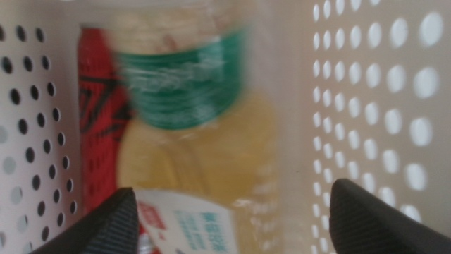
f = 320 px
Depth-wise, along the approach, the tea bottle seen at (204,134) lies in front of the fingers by 74 millimetres.
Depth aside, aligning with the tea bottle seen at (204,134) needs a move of 16 millimetres left and 0 millimetres up.
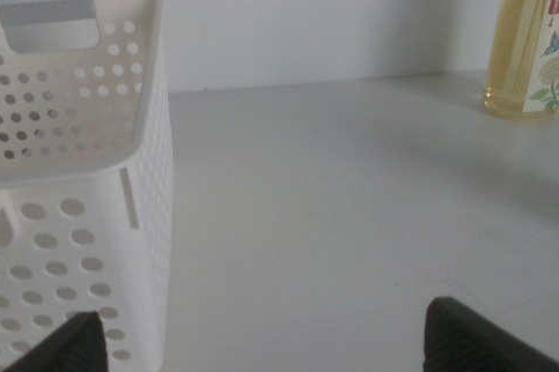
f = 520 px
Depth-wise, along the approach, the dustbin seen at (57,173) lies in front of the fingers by 85 millimetres.
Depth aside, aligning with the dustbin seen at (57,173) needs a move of 76 millimetres left and 14 millimetres up.
